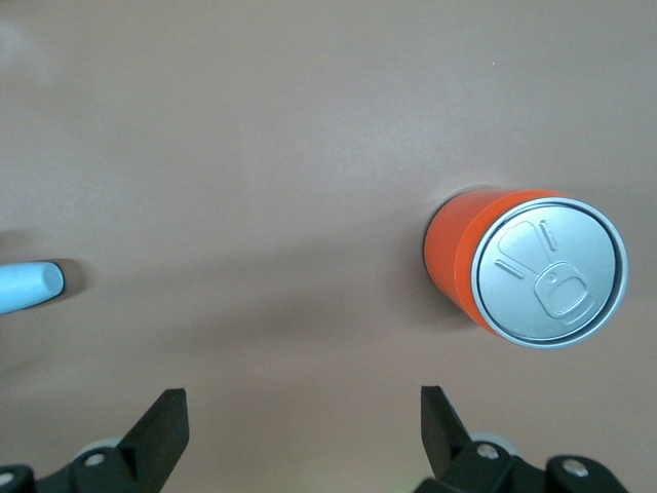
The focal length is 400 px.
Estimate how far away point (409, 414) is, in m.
0.673
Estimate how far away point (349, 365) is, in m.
0.661
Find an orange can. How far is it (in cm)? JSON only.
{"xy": [530, 261], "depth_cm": 42.1}
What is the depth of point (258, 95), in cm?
59.7
